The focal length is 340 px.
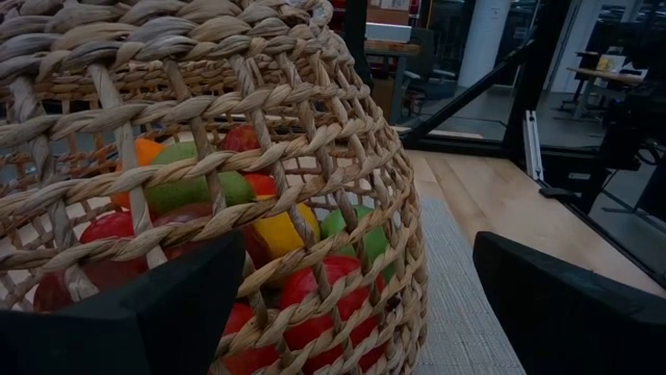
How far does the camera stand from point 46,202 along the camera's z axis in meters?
0.131

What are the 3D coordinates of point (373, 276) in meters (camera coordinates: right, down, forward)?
(0.020, 0.046, 0.179)

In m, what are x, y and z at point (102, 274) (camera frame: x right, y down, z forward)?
(-0.098, 0.036, 0.140)

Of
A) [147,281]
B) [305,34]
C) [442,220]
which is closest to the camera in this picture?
[147,281]

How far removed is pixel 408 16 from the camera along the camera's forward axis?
2.889 metres

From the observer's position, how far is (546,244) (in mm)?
441

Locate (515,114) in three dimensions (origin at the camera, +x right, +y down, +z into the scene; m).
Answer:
(0.378, -0.158, 0.702)

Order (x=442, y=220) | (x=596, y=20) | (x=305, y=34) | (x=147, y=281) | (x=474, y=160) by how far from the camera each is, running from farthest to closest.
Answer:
(x=596, y=20) → (x=474, y=160) → (x=442, y=220) → (x=305, y=34) → (x=147, y=281)

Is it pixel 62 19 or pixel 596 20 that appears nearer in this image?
pixel 62 19

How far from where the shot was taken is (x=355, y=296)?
183 millimetres

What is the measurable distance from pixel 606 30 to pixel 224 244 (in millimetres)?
6776

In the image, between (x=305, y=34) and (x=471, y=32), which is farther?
(x=471, y=32)

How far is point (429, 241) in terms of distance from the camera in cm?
42.9

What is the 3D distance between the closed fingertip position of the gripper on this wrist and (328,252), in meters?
0.055

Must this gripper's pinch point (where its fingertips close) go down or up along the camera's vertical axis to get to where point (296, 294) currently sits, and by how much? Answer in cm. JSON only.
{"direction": "down", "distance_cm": 3.3}

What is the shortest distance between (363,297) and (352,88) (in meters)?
0.117

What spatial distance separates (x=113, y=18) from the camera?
13.7cm

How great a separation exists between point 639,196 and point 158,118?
315.5 cm

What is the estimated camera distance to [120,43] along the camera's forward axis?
0.441ft

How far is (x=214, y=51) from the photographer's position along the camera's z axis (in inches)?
5.76

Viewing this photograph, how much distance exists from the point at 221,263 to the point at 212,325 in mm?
16

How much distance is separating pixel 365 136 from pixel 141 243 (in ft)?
0.399

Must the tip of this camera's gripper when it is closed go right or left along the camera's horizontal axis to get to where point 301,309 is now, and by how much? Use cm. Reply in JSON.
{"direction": "left", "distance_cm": 2.6}

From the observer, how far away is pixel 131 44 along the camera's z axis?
13.5 cm

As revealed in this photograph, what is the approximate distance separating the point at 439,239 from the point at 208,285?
0.392 meters

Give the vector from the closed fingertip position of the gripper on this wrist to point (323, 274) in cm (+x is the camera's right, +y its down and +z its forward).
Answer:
(-1.6, 2.2, 5.2)
